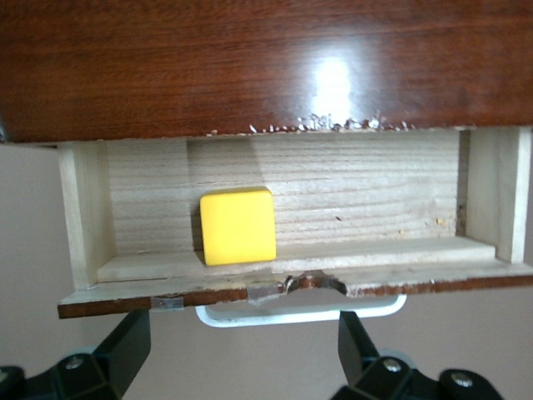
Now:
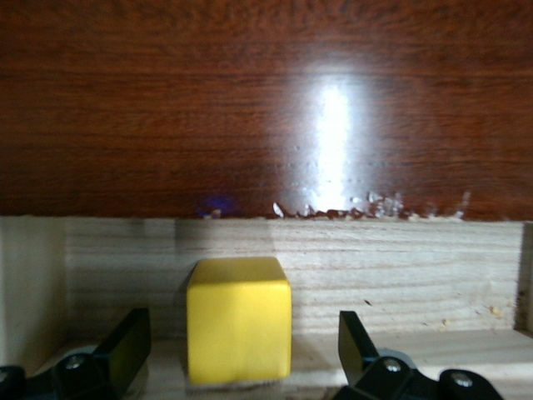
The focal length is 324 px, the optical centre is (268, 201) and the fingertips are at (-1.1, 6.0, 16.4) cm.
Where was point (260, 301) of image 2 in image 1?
[251, 204]
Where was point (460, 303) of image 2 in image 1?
[411, 217]
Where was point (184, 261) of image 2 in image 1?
[197, 192]
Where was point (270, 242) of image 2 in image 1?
[260, 174]
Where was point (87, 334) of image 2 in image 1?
[130, 250]
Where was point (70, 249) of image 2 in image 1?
[113, 187]
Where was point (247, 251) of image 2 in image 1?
[243, 182]
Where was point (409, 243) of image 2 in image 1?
[368, 171]
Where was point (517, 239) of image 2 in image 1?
[454, 164]
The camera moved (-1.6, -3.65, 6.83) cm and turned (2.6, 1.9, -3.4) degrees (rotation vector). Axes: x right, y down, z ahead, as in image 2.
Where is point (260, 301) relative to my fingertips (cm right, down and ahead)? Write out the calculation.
In image 1: (251, 204)
Lens distortion: small
Without the rotation = (251, 204) rotated by (-2.6, -1.9, 3.4) degrees = (240, 217)
Disparity in y = 217 - 301 = -84 px
Pixels from centre = 217 - 201 = 16 px
Depth = (focal length * move down - pixels from centre * move ahead) / disparity = (324 * (-3.65) - 16 * 6.83) / (-84) = (-1182.6 - 109.28) / (-84) = -1291.88 / (-84) = 15.4 cm
Right of the camera = (x - centre x) * depth / focal length = (260 - 268) * 15.4 / 324 = -0.4 cm
Down from the camera = (y - centre y) * depth / focal length = (301 - 201) * 15.4 / 324 = 4.8 cm
From the fingertips = (right, down, depth) - fingertips = (-0.4, 4.8, 15.4) - (-1.1, 6.0, 16.4) = (0.7, -1.2, -1.0) cm
Between the fingers? maybe
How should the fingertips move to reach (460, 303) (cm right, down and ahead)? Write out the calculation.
In image 1: (411, 217)
Lens distortion: small
Without the rotation = (411, 217) rotated by (-2.6, -1.9, 3.4) degrees = (397, 240)
Disparity in x = 397 - 460 = -63 px
Pixels from centre = 397 - 268 = 129 px
Depth = (focal length * move right - pixels from centre * move ahead) / disparity = (324 * (-1.6) - 129 * 6.83) / (-63) = (-518.4 - 881.07) / (-63) = -1399.47 / (-63) = 22.2 cm
Right of the camera ≈ 13.3 cm
Down from the camera ≈ 7.1 cm
From the fingertips = (right, down, depth) - fingertips = (13.3, 7.1, 22.2) - (-1.1, 6.0, 16.4) = (14.4, 1.1, 5.8) cm
Between the fingers? no
